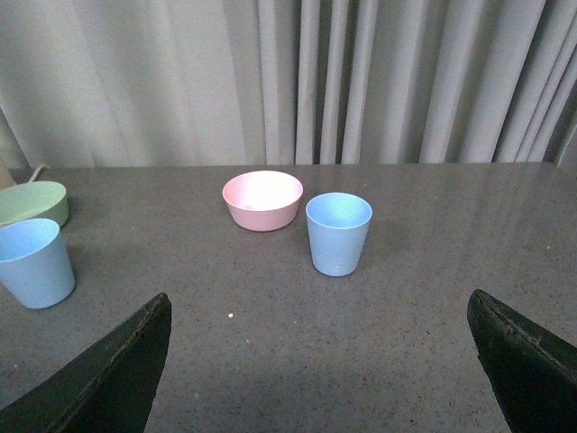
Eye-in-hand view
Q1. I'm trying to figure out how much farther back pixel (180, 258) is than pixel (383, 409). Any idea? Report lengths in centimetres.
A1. 17.2cm

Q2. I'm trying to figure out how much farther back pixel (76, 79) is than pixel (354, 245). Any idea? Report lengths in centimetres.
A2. 21.7cm

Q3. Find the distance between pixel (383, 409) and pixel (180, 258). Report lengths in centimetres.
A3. 30.2cm

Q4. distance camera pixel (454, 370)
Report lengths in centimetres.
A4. 33.1cm

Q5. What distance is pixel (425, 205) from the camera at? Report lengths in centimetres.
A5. 58.0cm

